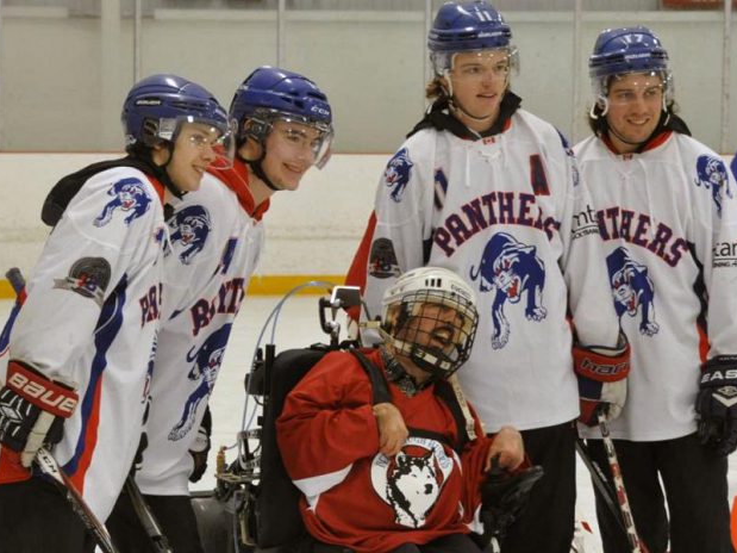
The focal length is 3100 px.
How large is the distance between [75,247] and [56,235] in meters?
0.07

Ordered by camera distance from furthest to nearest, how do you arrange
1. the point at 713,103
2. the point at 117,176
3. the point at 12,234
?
the point at 713,103, the point at 12,234, the point at 117,176

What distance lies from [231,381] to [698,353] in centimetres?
588

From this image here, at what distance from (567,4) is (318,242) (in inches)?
114

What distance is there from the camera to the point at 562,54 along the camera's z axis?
19.1m

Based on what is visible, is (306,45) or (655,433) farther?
(306,45)

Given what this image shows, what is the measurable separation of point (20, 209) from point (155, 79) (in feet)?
36.6

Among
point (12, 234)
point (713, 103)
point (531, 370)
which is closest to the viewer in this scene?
point (531, 370)

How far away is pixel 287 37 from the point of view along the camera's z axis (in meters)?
18.7

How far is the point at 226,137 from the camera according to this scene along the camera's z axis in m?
5.27

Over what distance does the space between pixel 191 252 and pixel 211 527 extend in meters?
0.88

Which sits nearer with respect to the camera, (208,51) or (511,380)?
(511,380)

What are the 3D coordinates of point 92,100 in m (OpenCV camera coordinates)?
(-1.64, -1.04, 18.36)

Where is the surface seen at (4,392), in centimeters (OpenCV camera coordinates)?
(-54, 17, 457)

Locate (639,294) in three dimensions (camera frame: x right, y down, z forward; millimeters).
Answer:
(515, 35, 5868)

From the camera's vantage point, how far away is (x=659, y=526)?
627 centimetres

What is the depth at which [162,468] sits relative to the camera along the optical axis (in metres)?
5.54

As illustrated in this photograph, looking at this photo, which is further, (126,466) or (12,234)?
(12,234)

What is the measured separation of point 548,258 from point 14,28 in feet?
41.3

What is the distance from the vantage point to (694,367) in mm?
5907

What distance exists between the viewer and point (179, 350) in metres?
5.47

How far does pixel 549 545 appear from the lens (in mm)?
5708

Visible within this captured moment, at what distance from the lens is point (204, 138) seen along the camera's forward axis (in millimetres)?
5125
